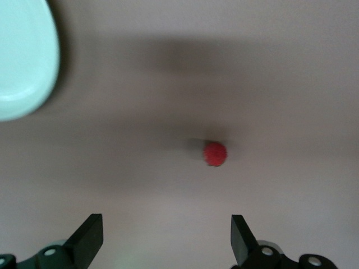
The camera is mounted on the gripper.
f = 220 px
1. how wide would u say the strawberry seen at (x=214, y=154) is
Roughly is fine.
The real-world width of the strawberry seen at (x=214, y=154) is close to 30 millimetres.
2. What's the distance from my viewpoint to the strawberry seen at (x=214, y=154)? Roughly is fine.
The strawberry seen at (x=214, y=154) has a depth from the camera of 278 millimetres.
